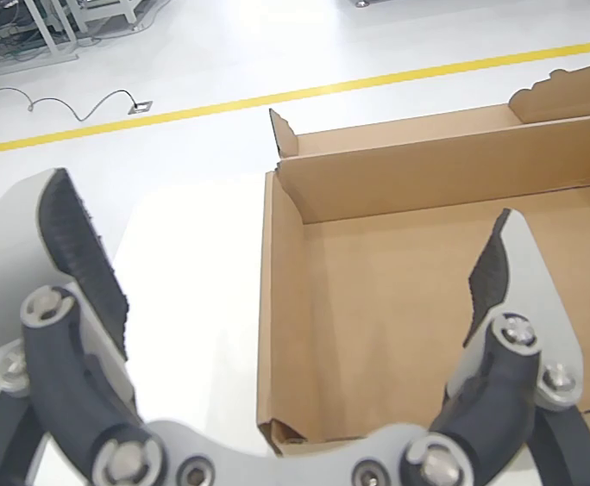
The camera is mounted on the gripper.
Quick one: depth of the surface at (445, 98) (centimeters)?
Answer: 184.9 centimeters
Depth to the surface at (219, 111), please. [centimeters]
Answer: 207.5 centimeters
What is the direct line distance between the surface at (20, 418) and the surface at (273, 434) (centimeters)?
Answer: 15.5 centimeters
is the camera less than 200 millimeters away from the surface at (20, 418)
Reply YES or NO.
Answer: YES
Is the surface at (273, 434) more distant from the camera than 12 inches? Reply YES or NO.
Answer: NO
